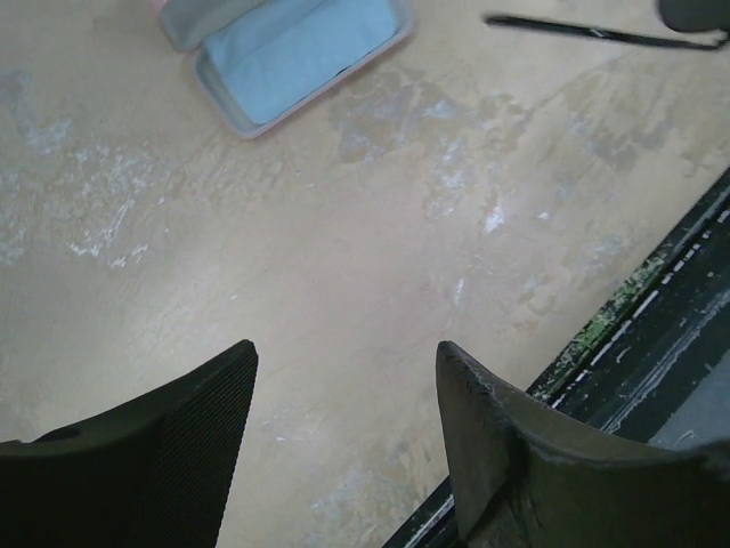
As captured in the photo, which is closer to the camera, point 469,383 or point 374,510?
point 469,383

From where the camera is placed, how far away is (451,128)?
363mm

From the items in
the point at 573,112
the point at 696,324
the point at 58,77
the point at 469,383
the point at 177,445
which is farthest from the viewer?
the point at 696,324

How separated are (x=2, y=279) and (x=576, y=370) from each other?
1.563 ft

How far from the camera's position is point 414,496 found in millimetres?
400

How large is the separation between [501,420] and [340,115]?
304mm

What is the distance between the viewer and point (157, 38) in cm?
30.8

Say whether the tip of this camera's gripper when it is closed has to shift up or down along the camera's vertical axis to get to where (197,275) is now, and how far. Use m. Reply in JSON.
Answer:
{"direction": "up", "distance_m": 0.027}

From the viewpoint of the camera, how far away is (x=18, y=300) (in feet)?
1.02

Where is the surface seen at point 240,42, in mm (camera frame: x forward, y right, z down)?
(303, -90, -162)

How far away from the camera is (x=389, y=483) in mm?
393

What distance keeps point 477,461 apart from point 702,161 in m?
0.46

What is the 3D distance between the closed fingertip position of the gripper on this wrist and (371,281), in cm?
21.8

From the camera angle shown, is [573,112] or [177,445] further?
[573,112]

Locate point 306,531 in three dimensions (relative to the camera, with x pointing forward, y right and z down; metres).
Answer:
(0.381, -0.056, 0.219)

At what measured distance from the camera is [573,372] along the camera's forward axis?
0.42m

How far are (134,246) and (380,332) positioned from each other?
7.89 inches

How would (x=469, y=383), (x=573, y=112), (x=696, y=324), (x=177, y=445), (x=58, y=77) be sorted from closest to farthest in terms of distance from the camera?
1. (x=177, y=445)
2. (x=469, y=383)
3. (x=58, y=77)
4. (x=573, y=112)
5. (x=696, y=324)

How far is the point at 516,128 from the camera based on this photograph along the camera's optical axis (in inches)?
14.78

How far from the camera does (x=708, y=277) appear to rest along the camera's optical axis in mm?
436

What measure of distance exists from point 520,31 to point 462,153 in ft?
0.37

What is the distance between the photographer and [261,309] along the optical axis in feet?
1.14

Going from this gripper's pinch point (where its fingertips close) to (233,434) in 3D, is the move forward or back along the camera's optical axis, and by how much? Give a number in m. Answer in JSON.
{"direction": "back", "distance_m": 0.026}

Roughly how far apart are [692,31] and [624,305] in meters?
0.26

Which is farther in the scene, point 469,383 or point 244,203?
point 244,203

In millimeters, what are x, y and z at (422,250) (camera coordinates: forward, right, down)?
(371, 43, -23)

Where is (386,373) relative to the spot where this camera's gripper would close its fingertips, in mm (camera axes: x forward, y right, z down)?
(231, 21, 57)
